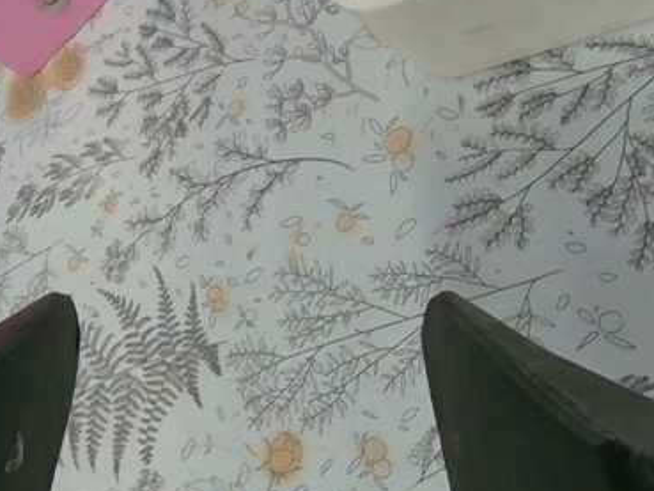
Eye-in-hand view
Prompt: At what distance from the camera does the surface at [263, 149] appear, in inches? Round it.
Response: ~15 in

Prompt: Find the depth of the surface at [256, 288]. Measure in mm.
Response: ~364 mm

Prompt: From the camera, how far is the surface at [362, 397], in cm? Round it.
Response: ~33 cm

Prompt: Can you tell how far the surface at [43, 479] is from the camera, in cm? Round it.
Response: ~12 cm

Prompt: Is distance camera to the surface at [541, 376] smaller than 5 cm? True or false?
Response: false

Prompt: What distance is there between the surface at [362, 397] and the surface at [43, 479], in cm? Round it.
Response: ~22 cm

